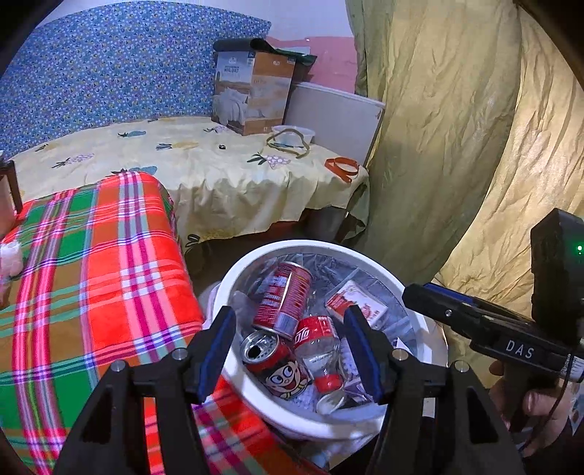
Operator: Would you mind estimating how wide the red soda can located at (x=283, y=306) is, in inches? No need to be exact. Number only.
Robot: 2
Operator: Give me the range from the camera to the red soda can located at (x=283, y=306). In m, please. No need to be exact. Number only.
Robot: 0.26
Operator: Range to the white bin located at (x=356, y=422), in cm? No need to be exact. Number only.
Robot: 13
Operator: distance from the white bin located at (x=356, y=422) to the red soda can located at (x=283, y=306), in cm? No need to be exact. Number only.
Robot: 15
